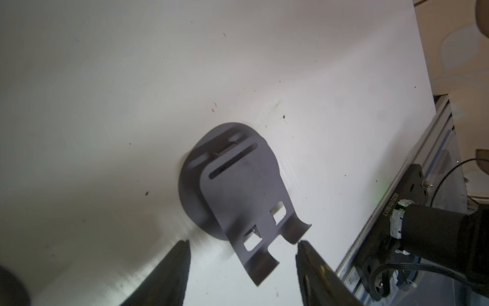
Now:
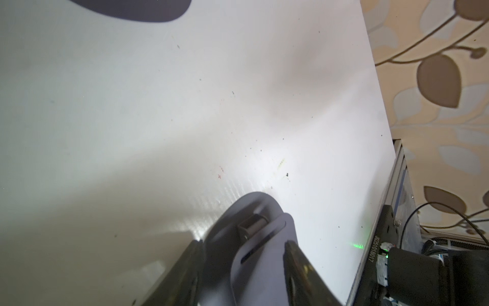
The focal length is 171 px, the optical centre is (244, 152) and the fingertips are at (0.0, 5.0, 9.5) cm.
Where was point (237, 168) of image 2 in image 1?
[230, 105]
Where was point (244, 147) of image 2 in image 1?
[238, 87]
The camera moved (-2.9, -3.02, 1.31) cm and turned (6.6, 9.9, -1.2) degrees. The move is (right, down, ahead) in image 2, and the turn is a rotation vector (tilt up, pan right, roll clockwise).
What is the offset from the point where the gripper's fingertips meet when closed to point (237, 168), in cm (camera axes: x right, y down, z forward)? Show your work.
In image 1: (230, 105)
Lens distortion: small, but non-square pixels can throw off triangulation
Depth ≈ 11.9 cm
Right of the camera = (x - centre x) * depth / focal length = (237 - 244) * 11.9 / 171 = -0.5 cm
Down from the camera = (y - centre y) * depth / focal length = (168 - 152) * 11.9 / 171 = 1.1 cm
Offset = (right, down, depth) - fingertips = (-0.5, 1.1, 11.9) - (0.0, 5.0, 9.5) = (-0.5, -3.9, 2.4) cm
Would closing now pinch that exact spot? no
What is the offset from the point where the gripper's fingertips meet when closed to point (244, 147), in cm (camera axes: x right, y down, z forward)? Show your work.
In image 1: (238, 87)
Lens distortion: small, but non-square pixels can throw off triangulation
Depth ≈ 12.5 cm
Right of the camera = (x - centre x) * depth / focal length = (244 - 244) * 12.5 / 171 = 0.0 cm
Down from the camera = (y - centre y) * depth / focal length = (147 - 152) * 12.5 / 171 = -0.4 cm
Offset = (right, down, depth) - fingertips = (0.0, -0.4, 12.5) - (0.0, 5.0, 9.5) = (0.0, -5.4, 3.0) cm
Would closing now pinch that exact spot? no
